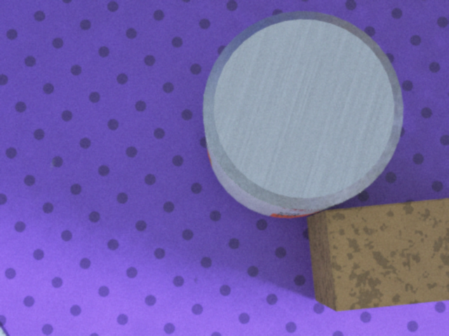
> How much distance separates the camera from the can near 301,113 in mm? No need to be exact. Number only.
396
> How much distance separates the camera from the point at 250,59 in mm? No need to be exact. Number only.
397
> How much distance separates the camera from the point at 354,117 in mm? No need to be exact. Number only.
396
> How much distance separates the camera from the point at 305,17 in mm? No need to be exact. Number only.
399
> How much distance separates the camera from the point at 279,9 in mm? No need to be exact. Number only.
510
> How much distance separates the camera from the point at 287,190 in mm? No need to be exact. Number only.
394
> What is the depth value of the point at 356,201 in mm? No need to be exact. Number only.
503
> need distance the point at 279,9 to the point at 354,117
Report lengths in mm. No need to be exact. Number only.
130
